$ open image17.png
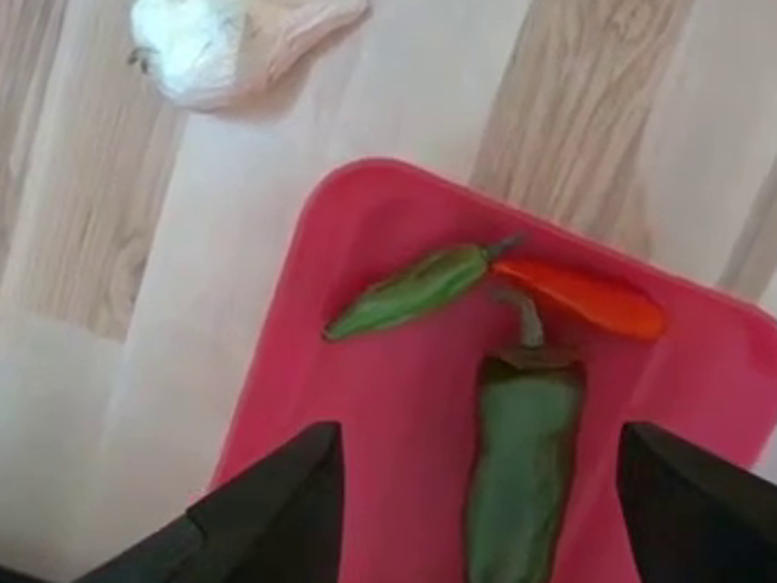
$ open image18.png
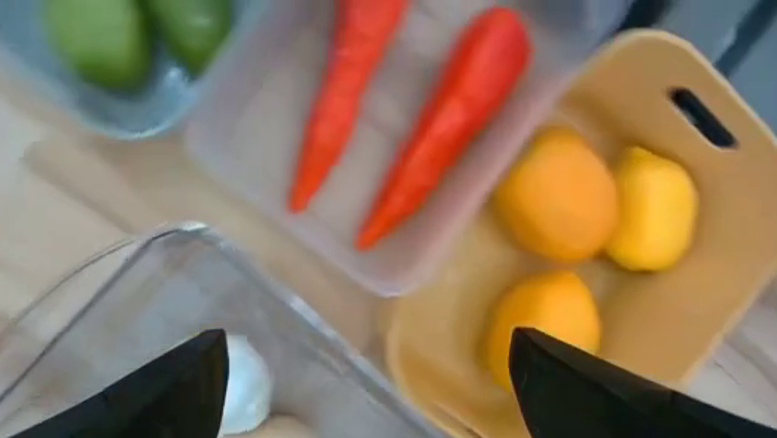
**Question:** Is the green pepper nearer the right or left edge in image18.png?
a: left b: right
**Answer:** a

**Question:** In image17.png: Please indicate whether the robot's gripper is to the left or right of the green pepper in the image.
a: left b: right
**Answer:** a

